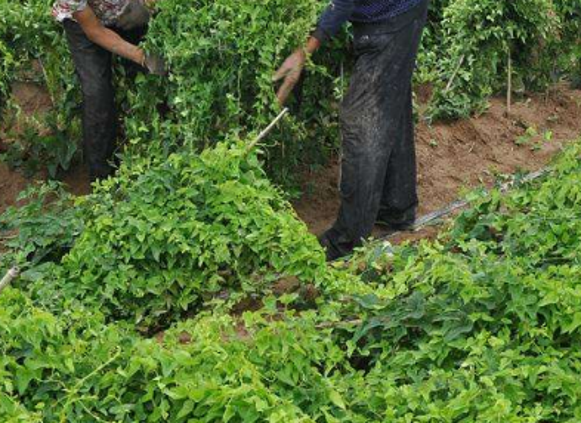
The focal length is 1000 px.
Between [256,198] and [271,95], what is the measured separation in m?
1.00

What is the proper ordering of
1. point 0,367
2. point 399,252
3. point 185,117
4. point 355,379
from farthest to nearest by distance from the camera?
point 185,117
point 399,252
point 355,379
point 0,367

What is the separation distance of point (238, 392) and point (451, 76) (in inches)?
202

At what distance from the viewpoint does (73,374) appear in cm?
366

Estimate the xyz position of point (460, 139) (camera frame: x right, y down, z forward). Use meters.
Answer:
(1.34, -0.56, 7.88)

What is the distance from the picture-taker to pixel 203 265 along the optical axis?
4.98 m

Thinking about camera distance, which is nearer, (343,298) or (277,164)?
(343,298)

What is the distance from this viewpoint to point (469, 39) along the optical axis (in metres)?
7.89

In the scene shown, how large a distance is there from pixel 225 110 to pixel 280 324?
7.83ft

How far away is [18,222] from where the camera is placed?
575cm

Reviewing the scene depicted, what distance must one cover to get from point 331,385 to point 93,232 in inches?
67.7

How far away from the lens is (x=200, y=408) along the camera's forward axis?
134 inches

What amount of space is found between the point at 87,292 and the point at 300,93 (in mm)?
2108

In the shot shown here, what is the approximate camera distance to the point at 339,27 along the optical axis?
543cm

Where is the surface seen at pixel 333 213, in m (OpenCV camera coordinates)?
(0.29, 0.01, 6.70)

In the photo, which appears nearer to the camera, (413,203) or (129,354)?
(129,354)

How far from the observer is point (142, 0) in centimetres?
612

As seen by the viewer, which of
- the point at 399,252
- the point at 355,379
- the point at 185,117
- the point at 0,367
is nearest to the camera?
the point at 0,367

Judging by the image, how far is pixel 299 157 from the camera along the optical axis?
261 inches

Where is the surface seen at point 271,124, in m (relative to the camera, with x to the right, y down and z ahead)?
(-0.10, -0.46, 5.31)

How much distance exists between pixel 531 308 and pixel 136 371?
5.51ft

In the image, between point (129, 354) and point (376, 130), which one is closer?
point (129, 354)

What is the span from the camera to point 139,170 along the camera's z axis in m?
5.34
